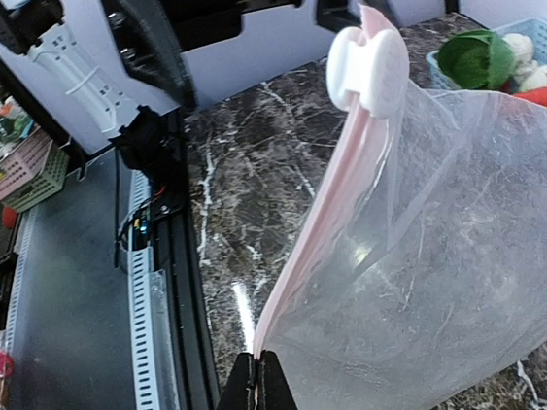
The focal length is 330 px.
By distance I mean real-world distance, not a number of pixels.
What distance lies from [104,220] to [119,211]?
0.124 ft

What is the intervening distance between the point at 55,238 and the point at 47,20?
465 millimetres

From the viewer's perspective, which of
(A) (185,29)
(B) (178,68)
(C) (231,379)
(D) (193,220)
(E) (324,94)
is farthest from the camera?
(E) (324,94)

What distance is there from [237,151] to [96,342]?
1.313 feet

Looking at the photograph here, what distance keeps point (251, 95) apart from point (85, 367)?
59.0 cm

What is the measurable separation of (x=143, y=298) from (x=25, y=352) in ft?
1.012

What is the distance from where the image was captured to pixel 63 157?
733 mm

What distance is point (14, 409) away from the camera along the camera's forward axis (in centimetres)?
39.9

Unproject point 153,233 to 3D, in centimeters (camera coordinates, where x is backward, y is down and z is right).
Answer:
(-52.9, 4.8, -19.9)

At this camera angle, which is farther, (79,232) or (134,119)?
(79,232)

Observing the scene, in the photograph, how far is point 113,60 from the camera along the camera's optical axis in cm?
59.8

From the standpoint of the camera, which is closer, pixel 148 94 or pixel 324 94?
pixel 324 94

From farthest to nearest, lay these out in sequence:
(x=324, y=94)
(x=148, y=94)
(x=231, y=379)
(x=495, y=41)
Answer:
1. (x=148, y=94)
2. (x=324, y=94)
3. (x=495, y=41)
4. (x=231, y=379)

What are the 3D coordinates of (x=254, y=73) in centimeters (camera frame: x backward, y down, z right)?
(-70.3, -29.3, -4.2)

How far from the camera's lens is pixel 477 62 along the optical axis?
38.8 cm

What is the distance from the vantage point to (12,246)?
66.3 centimetres

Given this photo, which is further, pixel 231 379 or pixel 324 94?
pixel 324 94

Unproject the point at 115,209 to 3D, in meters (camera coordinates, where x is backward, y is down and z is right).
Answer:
(-0.595, 0.010, -0.306)

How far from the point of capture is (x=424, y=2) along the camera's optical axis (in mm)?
642

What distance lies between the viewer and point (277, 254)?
1.435 ft

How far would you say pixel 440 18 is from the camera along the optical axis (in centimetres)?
62.5

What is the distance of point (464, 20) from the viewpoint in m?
0.598

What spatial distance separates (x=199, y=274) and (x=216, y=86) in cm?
44.1
